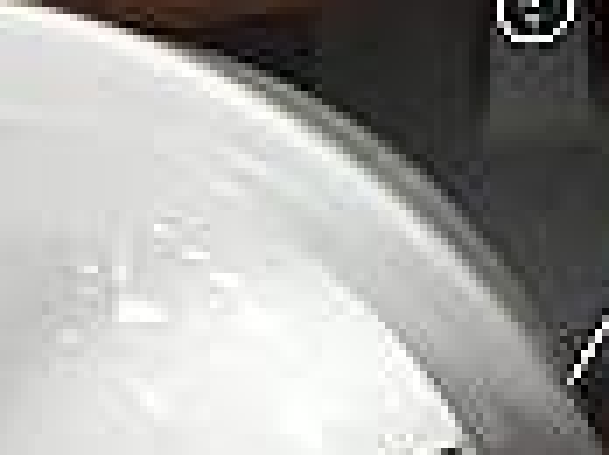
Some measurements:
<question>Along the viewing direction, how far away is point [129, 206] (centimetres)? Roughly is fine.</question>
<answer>It's roughly 16 centimetres from the lens.</answer>
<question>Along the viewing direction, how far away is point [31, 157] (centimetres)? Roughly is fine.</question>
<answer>About 16 centimetres.</answer>
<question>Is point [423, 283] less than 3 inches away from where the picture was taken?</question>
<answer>no</answer>
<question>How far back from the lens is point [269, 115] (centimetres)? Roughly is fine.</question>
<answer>11 centimetres.</answer>
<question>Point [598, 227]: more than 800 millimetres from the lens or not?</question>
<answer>no</answer>
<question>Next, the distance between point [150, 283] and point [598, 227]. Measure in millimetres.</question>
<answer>It's about 319 millimetres.</answer>
